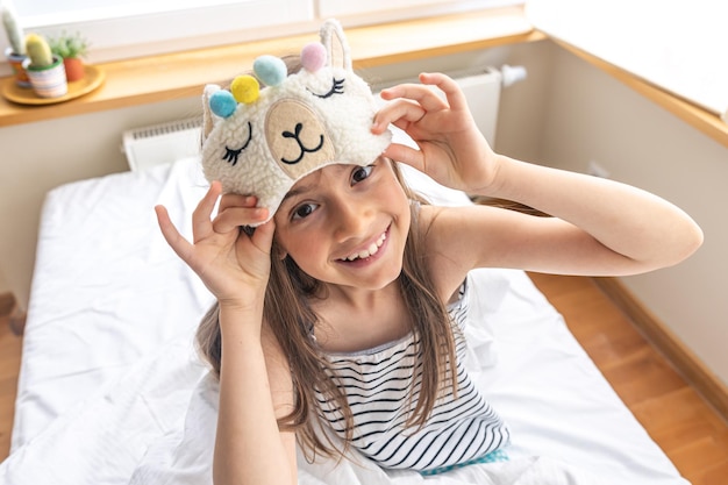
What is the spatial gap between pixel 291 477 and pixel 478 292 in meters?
0.63

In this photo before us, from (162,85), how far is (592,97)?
1206 millimetres

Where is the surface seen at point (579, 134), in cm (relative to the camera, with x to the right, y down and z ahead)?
(66, -33, 196)

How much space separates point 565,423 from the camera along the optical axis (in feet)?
3.74

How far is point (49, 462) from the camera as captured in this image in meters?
1.02

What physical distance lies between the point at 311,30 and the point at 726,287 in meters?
1.29

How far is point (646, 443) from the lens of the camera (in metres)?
1.10

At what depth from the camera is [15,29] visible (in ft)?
4.94

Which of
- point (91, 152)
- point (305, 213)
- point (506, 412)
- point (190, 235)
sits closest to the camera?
point (305, 213)

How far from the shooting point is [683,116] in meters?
1.43

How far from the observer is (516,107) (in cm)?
207

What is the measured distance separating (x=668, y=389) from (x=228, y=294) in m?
1.31

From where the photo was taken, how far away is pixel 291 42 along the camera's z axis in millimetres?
1814

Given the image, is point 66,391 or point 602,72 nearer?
point 66,391

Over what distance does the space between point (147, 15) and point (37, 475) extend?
1187 millimetres

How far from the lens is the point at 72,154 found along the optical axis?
171 cm

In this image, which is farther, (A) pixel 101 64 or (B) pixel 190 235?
(A) pixel 101 64

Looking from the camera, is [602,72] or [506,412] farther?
[602,72]

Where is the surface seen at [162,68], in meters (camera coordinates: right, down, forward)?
(-0.54, -0.47, 1.72)

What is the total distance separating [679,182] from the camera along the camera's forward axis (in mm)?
1567

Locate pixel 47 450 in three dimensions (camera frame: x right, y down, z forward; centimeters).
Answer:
(-52, 34, 104)

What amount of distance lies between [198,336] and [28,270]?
113cm

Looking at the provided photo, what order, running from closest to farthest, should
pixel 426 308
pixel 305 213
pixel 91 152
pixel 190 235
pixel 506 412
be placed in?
pixel 305 213, pixel 426 308, pixel 506 412, pixel 190 235, pixel 91 152
